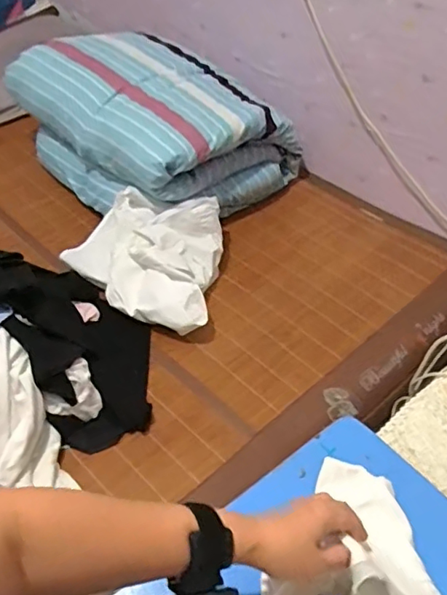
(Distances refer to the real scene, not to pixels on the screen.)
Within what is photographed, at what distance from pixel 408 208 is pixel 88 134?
87.7cm

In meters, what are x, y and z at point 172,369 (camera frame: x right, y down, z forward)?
(-0.111, 0.160, 1.186)

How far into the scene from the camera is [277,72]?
5.485 ft

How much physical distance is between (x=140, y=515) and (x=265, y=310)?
0.965 metres

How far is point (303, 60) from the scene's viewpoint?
5.246 feet

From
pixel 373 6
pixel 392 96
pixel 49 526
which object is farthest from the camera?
pixel 392 96

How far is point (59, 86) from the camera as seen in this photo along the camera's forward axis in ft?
4.854

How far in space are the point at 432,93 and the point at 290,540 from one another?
50.37 inches

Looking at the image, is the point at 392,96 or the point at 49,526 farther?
the point at 392,96

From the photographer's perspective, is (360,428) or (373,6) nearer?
(360,428)

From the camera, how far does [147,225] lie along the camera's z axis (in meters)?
1.327

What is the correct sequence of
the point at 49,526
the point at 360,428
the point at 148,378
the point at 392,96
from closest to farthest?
the point at 49,526
the point at 360,428
the point at 148,378
the point at 392,96

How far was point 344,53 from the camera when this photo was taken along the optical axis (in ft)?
4.880

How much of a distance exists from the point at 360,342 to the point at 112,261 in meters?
0.594

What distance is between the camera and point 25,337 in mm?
1020

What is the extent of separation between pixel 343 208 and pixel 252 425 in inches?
30.87

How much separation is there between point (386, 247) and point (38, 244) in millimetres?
931

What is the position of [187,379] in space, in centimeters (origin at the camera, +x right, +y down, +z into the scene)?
(-7.7, 17.8, 117.0)

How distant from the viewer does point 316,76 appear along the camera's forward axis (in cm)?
159.3

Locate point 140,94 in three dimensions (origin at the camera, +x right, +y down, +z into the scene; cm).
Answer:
(-20.2, -48.4, 140.1)

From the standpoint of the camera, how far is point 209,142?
129.3 cm

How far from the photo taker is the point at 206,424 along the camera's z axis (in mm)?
1094

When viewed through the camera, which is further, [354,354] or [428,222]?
[428,222]
